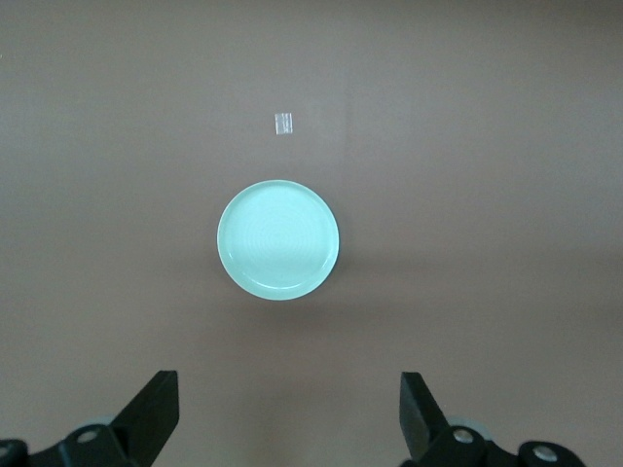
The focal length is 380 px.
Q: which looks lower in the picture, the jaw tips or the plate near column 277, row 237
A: the jaw tips
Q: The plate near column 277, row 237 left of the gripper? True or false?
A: true
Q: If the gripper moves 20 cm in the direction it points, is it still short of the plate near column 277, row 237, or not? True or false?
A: true
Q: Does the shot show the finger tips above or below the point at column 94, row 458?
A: above
